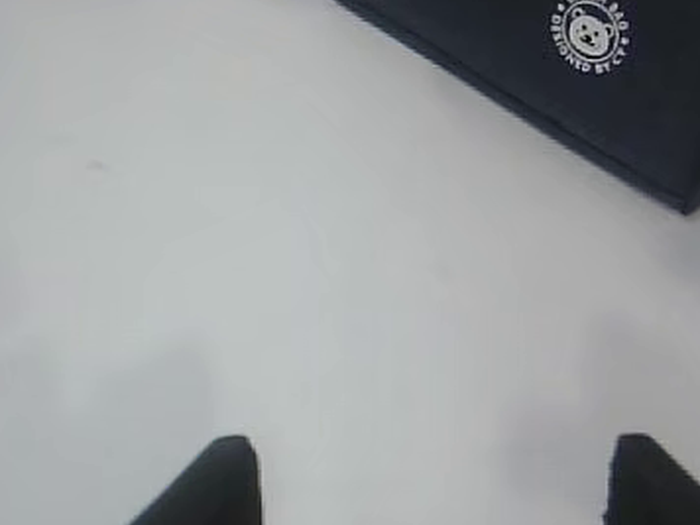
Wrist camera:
1. Should the end effector go left or right so it's aligned with the small white logo?
Right
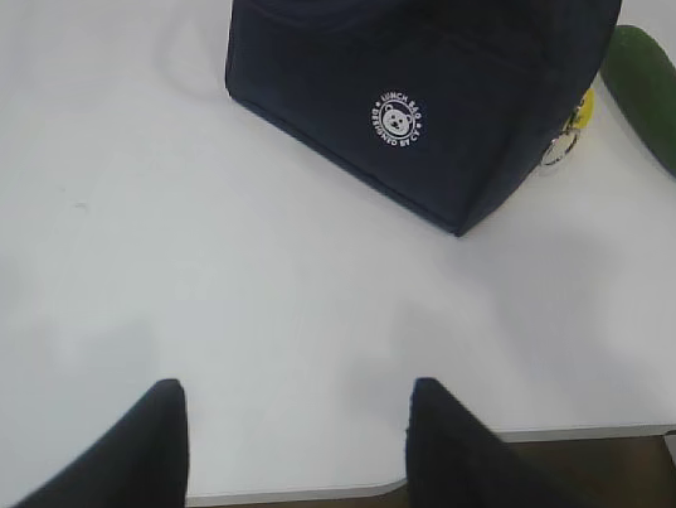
2. Should the end effector go left or right so it's aligned with the small white logo?
Right
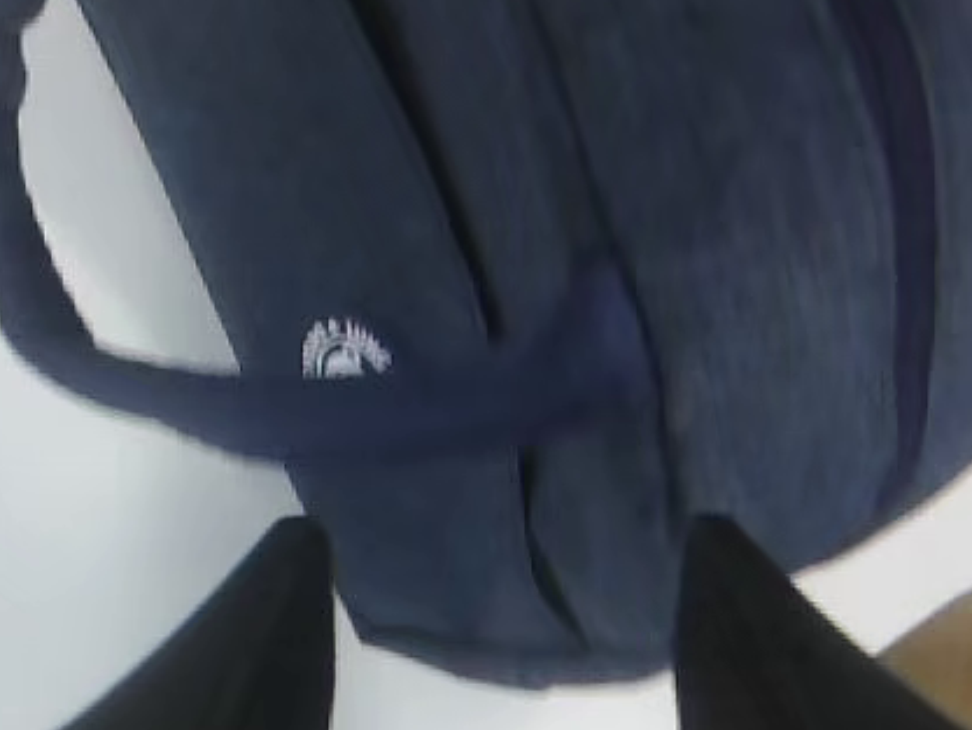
3. Should the end effector go left or right so it's aligned with the lunch bag near (618, 129)?
Right
